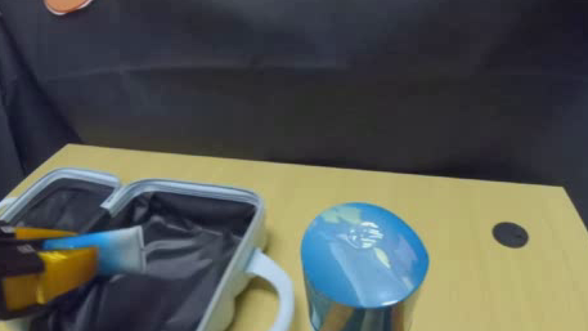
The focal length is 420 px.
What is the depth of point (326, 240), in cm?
10.3
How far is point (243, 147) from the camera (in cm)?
76.5
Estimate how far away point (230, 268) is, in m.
0.420
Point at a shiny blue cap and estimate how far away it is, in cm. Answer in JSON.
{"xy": [364, 259], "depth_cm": 9.9}
